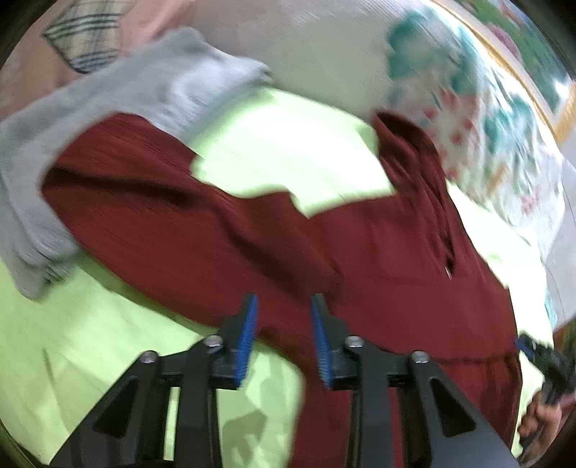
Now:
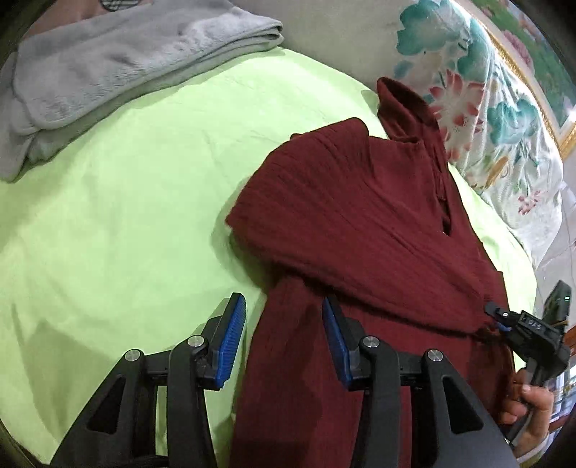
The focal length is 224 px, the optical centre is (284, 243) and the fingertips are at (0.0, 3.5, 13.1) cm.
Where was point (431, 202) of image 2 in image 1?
[434, 245]
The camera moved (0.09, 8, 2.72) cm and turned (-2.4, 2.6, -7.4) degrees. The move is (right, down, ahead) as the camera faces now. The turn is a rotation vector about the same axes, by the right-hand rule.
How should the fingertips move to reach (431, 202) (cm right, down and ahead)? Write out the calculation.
Match in image 1: (434, 245)
Lens distortion: too large to triangulate
Estimated depth ≈ 25.6 cm
Right of the camera ≈ 20.3 cm
Down from the camera ≈ -5.7 cm
Offset = (right, down, depth) - fingertips = (20.3, -5.7, 25.6) - (0.0, 3.5, 13.1) = (20.3, -9.2, 12.5) cm
Would the fingertips close on that exact spot? no
